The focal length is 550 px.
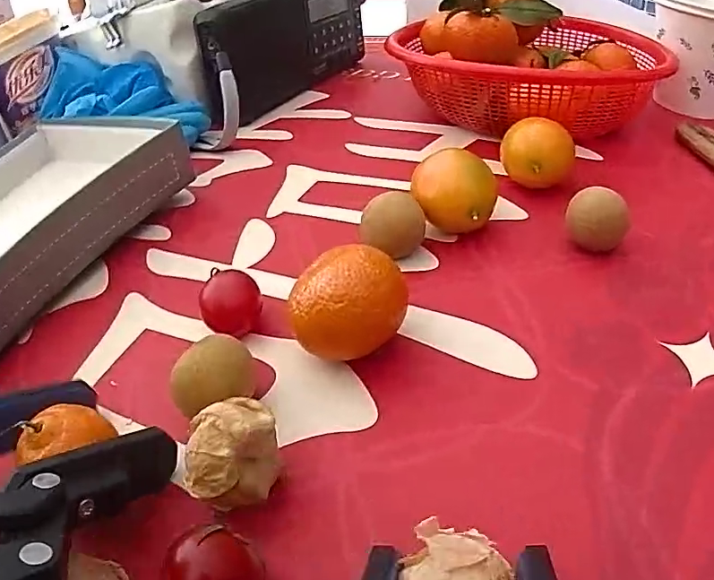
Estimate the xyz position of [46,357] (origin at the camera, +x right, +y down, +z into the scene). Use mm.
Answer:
(-133, 20, 209)

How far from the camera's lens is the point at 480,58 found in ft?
0.92

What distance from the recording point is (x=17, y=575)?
2.99 inches

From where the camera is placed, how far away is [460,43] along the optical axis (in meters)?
0.28

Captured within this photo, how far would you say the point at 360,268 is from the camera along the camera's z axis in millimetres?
156

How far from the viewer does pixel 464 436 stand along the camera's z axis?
0.14m

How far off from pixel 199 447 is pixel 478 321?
9.8 centimetres

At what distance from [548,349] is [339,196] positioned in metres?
0.13

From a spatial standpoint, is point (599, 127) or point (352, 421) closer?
point (352, 421)

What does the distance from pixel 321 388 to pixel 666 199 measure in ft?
0.60

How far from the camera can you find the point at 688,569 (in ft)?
0.33

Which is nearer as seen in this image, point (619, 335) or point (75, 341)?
point (619, 335)

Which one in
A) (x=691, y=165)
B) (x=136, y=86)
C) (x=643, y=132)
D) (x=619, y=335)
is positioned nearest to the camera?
(x=619, y=335)

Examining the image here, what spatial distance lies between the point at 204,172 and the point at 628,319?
9.56 inches

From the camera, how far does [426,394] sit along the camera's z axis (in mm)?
159

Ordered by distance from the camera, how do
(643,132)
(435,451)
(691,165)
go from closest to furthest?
(435,451)
(691,165)
(643,132)

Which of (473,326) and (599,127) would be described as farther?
(599,127)

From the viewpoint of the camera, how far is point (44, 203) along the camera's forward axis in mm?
330

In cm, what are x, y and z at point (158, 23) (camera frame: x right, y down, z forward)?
(-14.0, -18.7, 33.2)

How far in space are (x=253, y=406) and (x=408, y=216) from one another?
0.10 meters

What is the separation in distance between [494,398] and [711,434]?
0.07 meters

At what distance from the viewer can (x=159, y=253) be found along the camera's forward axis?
25.0 centimetres

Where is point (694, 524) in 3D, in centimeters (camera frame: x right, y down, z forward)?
(8.4, 5.6, 11.0)
